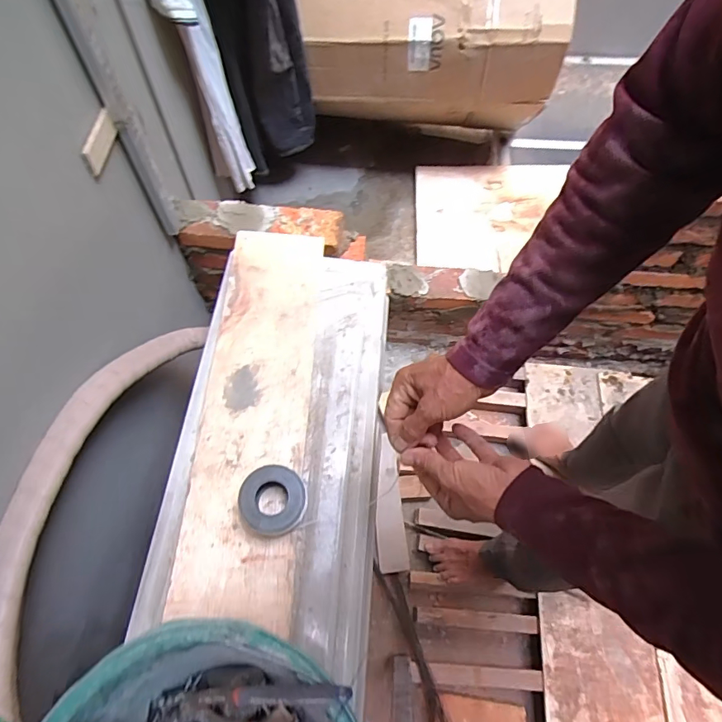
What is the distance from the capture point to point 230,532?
0.606m

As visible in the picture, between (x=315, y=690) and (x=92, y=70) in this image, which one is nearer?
(x=315, y=690)

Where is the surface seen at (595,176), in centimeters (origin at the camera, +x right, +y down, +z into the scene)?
(17.3, -13.6, 34.4)

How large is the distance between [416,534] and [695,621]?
2.917 feet

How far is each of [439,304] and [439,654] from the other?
2.639 feet

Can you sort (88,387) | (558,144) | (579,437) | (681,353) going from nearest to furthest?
1. (681,353)
2. (88,387)
3. (579,437)
4. (558,144)

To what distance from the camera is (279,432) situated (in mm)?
674

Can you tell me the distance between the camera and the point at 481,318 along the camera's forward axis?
41.3cm

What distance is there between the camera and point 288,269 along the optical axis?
797mm

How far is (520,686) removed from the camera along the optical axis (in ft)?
3.152

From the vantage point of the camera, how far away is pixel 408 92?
1216 millimetres

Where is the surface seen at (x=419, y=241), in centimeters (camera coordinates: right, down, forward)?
(17.2, -35.2, 137.4)

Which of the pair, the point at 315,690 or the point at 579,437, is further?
the point at 579,437

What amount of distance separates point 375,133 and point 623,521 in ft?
4.943

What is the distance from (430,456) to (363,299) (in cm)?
41.3

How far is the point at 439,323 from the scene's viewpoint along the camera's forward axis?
1.256m

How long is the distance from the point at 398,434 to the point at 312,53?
1.064 m

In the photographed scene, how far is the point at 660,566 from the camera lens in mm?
306

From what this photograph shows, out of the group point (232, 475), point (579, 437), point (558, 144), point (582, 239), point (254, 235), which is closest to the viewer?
point (582, 239)

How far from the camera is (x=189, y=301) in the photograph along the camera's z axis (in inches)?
43.17

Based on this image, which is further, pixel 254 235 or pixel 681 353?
pixel 254 235

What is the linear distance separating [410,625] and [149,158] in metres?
1.091

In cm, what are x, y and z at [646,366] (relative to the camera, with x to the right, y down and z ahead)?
(81.0, 1.5, 132.3)
